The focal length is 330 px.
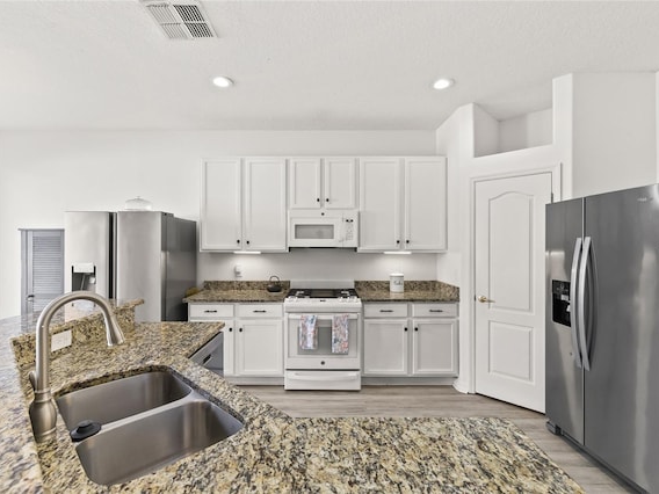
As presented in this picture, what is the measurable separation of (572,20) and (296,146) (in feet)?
8.60

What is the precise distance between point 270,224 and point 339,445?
2906 mm

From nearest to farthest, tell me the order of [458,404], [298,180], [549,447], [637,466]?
1. [637,466]
2. [549,447]
3. [458,404]
4. [298,180]

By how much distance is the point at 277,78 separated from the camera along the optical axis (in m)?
2.62

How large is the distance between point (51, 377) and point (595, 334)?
9.15 ft

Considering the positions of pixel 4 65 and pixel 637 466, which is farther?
pixel 4 65

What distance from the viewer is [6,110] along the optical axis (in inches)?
126

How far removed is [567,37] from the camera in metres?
2.10

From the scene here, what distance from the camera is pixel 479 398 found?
9.86 ft

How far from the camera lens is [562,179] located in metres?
2.61

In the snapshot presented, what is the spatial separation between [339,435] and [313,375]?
241 cm

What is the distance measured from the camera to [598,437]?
6.56 feet

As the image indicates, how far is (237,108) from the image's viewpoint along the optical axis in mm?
3200

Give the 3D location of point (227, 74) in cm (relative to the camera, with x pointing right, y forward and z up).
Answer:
(-80, 256, 135)

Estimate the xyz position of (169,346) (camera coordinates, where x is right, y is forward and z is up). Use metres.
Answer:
(-0.75, 1.54, -0.47)

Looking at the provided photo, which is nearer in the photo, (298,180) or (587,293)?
(587,293)

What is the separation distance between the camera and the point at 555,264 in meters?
2.37

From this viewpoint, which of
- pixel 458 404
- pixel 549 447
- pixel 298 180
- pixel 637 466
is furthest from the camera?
pixel 298 180

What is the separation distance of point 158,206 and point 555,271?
156 inches

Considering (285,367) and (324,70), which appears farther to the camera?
(285,367)

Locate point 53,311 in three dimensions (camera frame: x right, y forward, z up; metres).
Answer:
(-0.70, 0.83, -0.16)

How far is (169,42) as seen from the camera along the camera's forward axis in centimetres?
214

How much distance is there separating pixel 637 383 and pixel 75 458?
251 cm
